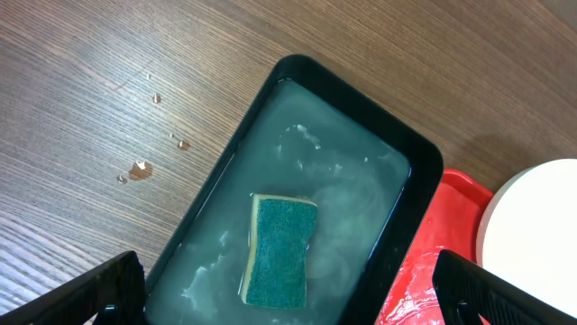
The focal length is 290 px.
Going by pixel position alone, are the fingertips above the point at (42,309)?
Yes.

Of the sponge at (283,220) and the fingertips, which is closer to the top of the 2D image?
The sponge at (283,220).

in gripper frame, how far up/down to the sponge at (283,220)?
Down: 3.2 inches.

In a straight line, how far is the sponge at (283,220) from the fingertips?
6.1 inches.

